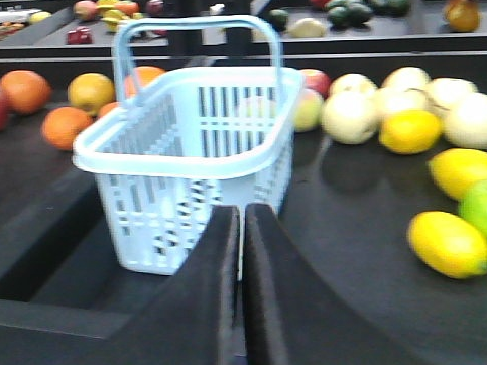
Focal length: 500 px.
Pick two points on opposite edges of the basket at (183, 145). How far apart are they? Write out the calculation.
True size: about 26.4 cm
Endpoints: (166, 273), (202, 17)
Size in the image = sqrt((202 - 166)^2 + (273 - 17)^2) = 259 px
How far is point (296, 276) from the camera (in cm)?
8.4
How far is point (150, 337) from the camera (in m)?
0.066
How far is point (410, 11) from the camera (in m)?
1.455
